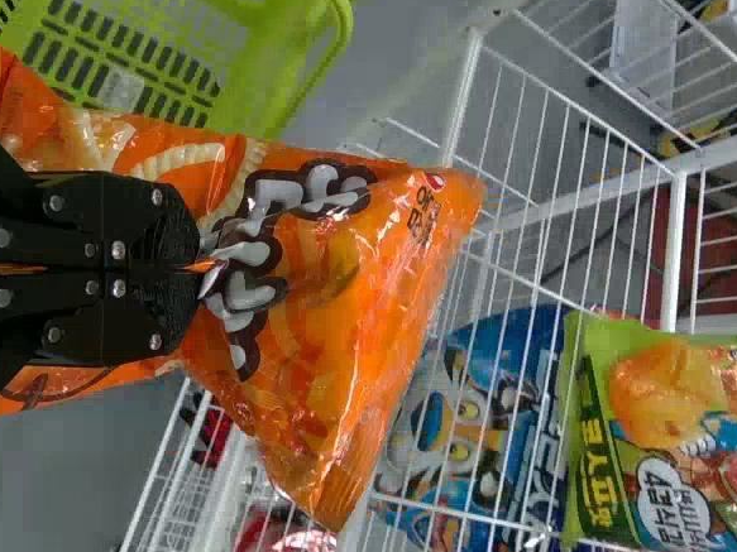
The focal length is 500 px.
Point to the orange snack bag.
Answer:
(330, 332)

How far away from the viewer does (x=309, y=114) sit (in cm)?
138.0

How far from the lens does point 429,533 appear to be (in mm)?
422

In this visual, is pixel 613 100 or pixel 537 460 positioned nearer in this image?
pixel 537 460

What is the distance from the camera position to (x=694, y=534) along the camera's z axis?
28.2 centimetres

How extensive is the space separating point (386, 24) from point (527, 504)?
4.921 ft

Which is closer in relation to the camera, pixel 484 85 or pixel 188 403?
pixel 188 403

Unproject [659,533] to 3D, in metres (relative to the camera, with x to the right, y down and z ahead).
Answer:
(0.171, 0.152, 0.292)

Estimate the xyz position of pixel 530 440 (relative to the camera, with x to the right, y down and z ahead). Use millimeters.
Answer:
(138, 140, 424)

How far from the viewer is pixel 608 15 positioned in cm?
210.9

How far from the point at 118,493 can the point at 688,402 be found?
1111 millimetres

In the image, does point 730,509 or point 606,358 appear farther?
point 606,358

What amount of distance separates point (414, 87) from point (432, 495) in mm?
371

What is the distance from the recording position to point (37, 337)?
0.110m

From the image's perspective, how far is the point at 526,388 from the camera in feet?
1.452

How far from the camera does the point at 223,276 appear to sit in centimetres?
15.8

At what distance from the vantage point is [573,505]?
328 mm

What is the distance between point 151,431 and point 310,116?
0.895 meters
